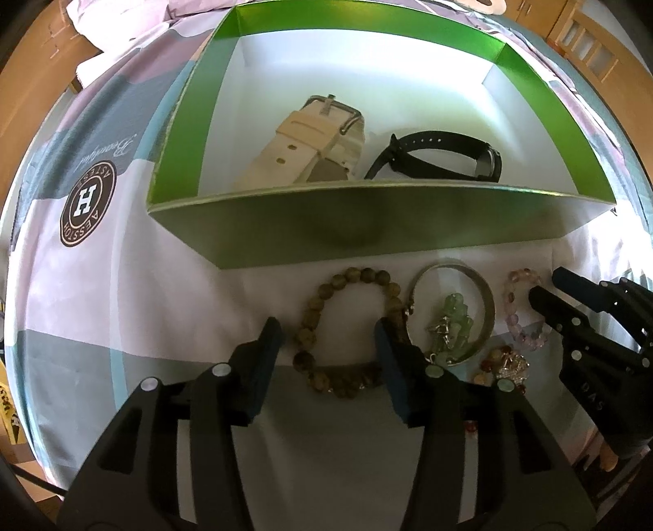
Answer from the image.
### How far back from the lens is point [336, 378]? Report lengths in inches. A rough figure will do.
Approximately 5 in.

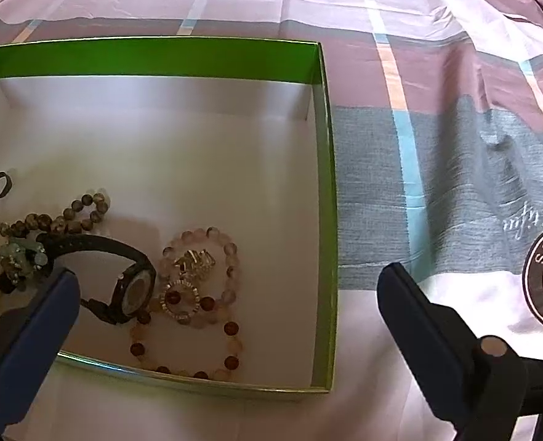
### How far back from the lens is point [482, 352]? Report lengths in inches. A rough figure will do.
Approximately 3 in.

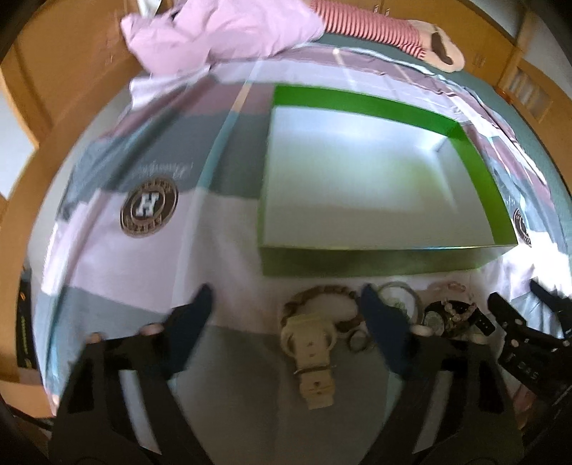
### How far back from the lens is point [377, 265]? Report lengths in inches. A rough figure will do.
Approximately 7 in.

